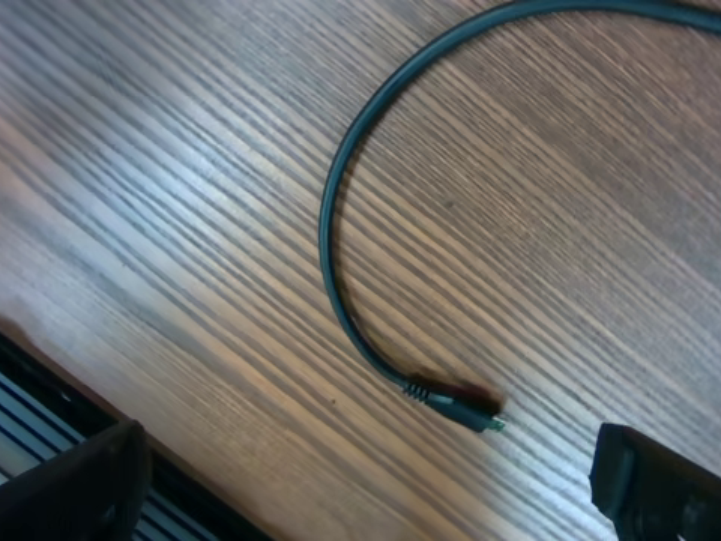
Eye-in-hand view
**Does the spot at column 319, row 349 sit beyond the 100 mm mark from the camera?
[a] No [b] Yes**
b

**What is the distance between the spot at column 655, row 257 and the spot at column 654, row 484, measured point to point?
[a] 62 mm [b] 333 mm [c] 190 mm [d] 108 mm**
d

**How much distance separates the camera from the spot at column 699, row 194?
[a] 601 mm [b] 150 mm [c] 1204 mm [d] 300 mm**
b

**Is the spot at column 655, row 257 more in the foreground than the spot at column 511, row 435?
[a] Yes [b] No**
a

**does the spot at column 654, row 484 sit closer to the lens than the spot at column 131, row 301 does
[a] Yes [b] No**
a

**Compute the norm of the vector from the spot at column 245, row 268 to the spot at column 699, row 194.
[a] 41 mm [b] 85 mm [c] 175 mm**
c

